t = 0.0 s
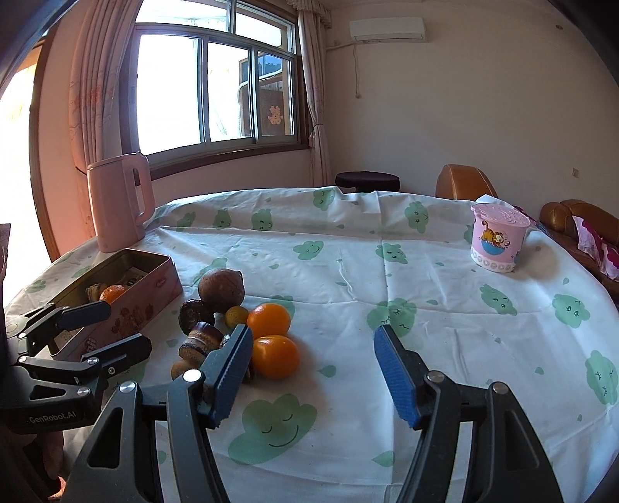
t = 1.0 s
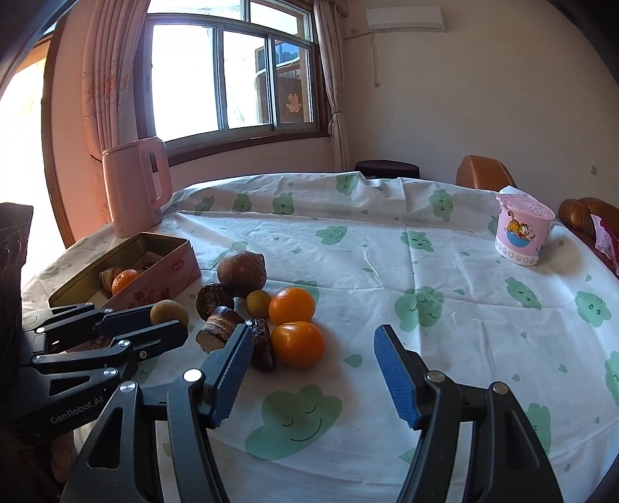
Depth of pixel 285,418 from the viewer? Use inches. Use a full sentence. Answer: From where the picture was taken, pixel 285,418 is about 5.1 inches away.
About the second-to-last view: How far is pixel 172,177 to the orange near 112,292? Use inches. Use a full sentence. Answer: Measured in 3D, the distance from pixel 172,177 to the orange near 112,292 is 47.8 inches.
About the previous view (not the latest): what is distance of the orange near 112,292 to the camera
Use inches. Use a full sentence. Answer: The camera is separated from the orange near 112,292 by 8.3 inches.
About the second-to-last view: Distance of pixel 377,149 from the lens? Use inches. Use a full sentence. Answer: The camera depth at pixel 377,149 is 86.1 inches.
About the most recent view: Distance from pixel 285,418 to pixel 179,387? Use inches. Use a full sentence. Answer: The Euclidean distance from pixel 179,387 to pixel 285,418 measures 3.5 inches.
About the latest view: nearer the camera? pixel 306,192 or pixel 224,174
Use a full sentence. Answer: Of the two, pixel 306,192 and pixel 224,174, the one nearest the camera is pixel 306,192.
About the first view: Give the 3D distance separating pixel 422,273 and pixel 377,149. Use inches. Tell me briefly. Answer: Straight-line distance, pixel 422,273 to pixel 377,149: 91.3 inches.
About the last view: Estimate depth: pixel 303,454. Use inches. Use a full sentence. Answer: Relative to the camera, pixel 303,454 sits at a depth of 4.2 inches.
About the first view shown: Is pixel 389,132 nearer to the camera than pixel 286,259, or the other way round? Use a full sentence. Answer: For pixel 286,259 versus pixel 389,132, closer to the camera is pixel 286,259.
